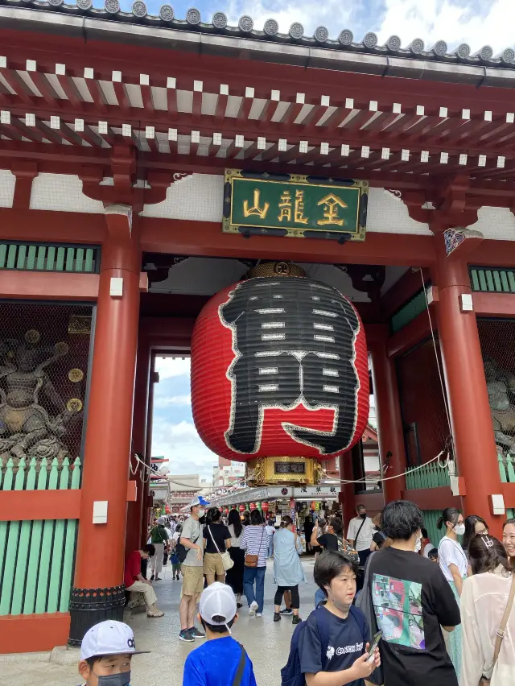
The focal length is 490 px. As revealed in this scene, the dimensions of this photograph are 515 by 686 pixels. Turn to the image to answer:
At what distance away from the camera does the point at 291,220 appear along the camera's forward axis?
6.16 m

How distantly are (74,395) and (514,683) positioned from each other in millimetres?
6619

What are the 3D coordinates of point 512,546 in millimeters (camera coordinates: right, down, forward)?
(1756, 1396, 3393)

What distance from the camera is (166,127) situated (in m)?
5.25

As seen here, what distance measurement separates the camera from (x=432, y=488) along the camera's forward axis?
6.93 meters

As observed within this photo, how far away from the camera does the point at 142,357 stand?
30.7ft

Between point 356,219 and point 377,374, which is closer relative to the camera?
point 356,219

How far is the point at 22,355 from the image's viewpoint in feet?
23.0

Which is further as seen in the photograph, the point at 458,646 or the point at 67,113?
the point at 67,113

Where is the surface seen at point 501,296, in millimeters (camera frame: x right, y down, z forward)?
(3254, -617, 6578)

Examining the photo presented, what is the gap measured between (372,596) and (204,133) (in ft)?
15.4

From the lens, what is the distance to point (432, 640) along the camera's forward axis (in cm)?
212

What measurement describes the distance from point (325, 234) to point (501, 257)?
8.31ft

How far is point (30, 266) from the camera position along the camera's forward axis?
5852mm

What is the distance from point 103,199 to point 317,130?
260 centimetres

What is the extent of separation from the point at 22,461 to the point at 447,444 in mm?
5418

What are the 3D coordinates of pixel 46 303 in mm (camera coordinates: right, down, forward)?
(-2509, -464, 5863)

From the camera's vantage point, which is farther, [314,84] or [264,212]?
[264,212]

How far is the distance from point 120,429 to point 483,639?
395 cm

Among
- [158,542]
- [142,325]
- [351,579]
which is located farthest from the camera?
[158,542]

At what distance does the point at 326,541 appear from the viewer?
6535mm

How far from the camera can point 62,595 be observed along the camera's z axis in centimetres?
488

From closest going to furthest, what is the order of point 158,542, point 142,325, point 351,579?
point 351,579, point 142,325, point 158,542
